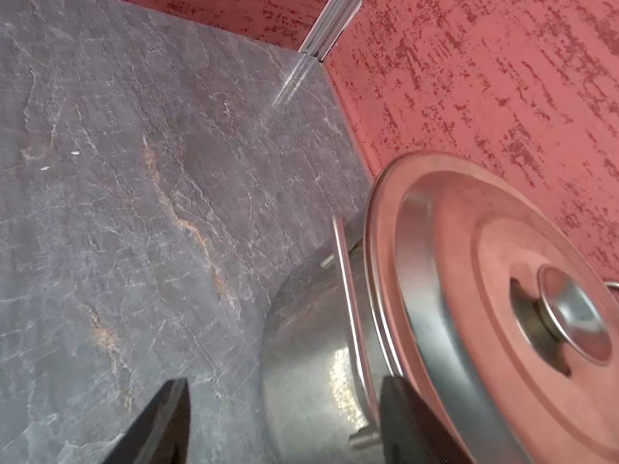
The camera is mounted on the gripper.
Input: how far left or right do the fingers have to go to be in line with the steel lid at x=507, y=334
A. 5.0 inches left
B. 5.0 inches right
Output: B.
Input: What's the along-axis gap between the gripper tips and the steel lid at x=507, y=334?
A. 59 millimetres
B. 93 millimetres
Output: B.
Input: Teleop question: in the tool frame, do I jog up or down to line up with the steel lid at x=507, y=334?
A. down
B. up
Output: A.
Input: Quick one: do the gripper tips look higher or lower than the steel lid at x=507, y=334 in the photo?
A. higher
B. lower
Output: B.
